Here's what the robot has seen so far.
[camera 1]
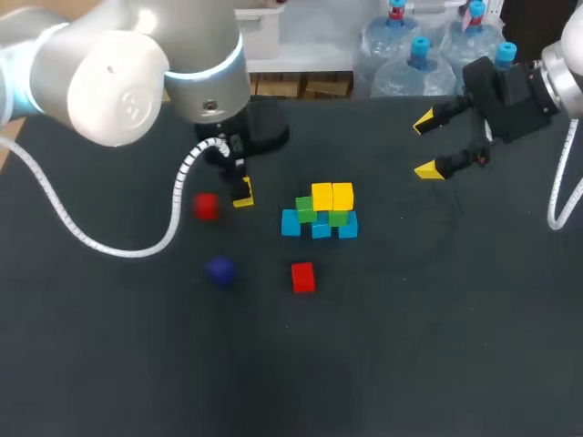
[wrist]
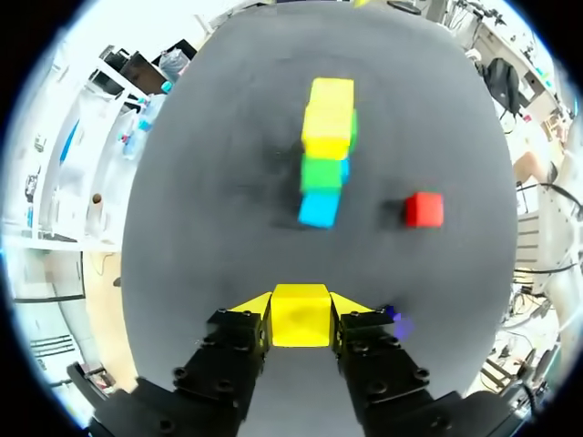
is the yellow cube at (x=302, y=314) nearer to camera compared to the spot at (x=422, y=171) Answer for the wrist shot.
yes

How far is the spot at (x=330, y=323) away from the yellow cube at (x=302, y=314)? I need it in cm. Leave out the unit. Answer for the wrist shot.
1.6

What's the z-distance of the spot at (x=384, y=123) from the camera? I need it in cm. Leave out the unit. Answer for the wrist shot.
20.1

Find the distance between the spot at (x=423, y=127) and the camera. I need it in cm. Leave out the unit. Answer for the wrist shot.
19.3

